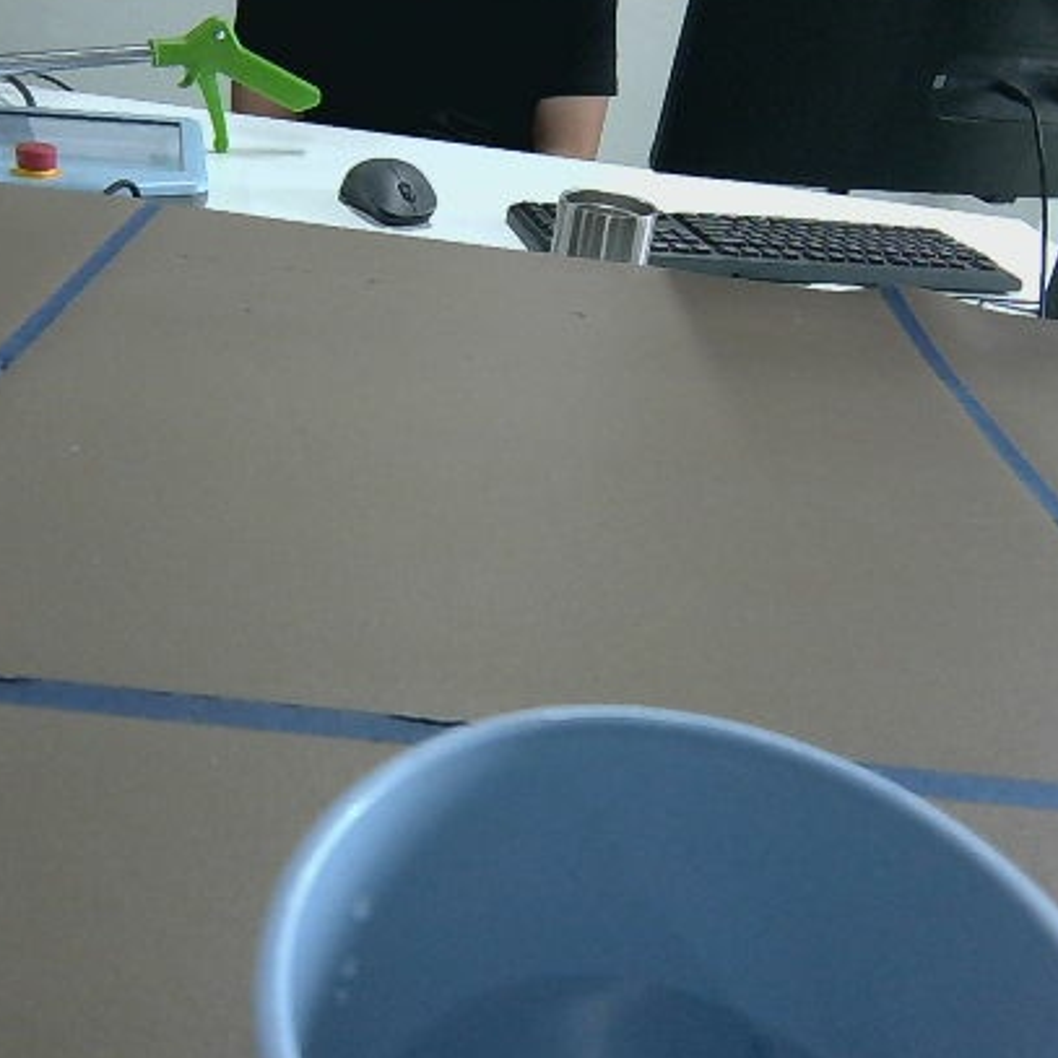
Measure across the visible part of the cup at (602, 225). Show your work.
Physical span ≈ 5.6 cm
Edge pixels: (555, 219), (650, 232)
Span in the image = √((650 − 555)² + (232 − 219)²) = 96 px
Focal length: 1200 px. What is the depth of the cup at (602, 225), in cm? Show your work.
Depth = focal length × physical span ÷ span in the image = 1200 × 5.6 ÷ 96 = 70.0 cm
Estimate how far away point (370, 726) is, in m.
0.29
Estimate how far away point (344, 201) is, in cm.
105.0
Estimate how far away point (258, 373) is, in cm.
46.6
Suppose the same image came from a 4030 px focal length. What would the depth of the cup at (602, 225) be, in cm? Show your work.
Depth = focal length × physical span ÷ span in the image = 4030 × 5.6 ÷ 96 = 235.1 cm
